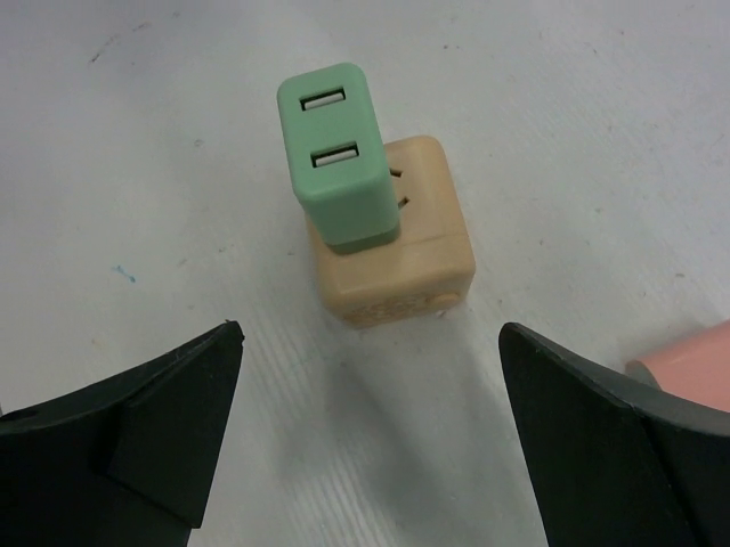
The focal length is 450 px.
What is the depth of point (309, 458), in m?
0.20
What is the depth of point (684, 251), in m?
0.20
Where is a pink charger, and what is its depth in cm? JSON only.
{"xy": [690, 369], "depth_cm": 16.1}
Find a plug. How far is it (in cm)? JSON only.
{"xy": [335, 153], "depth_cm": 11.8}
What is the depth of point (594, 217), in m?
0.21
